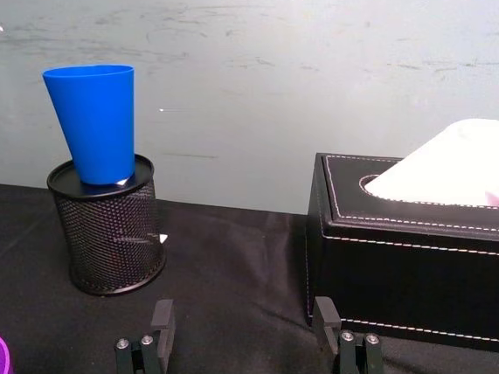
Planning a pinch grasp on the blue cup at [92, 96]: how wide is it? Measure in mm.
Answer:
50
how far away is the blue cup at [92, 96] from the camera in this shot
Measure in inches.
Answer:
9
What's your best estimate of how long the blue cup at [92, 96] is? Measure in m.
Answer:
0.09
